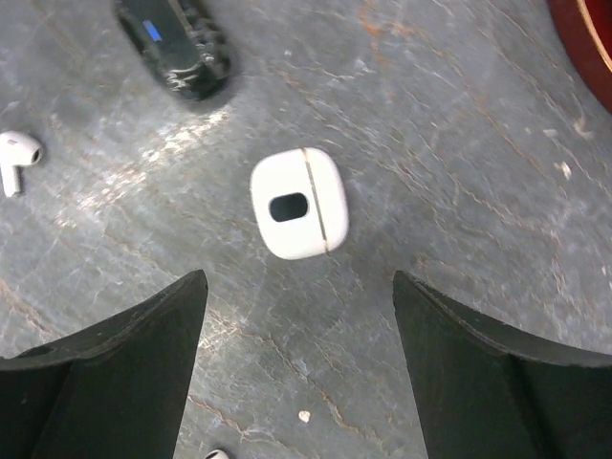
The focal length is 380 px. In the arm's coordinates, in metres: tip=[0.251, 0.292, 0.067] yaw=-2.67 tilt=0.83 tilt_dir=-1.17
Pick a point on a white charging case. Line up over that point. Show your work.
White charging case: at (298, 196)
Going straight down, the gripper lands at: (293, 264)
Offset right in the image ~ 0.002 m
Offset up in the image ~ 0.035 m
Image right, in the arm's axes = (cos(yaw), sin(yaw)) = (cos(-2.67), sin(-2.67)) = (-0.891, -0.454)
Image up, in the arm's axes = (-sin(yaw), cos(yaw)) = (0.454, -0.891)
Move = offset right * image right + offset up * image up = 0.002 * (-0.891, -0.454) + 0.035 * (0.454, -0.891) = (0.014, -0.032) m
Target = tip + move = (0.251, 0.292) + (0.014, -0.032) = (0.265, 0.260) m
Distance to move = sqrt(0.014**2 + (-0.032)**2) = 0.035 m
Already lined up (within 0.02 m)? 0.035 >= 0.02, so no
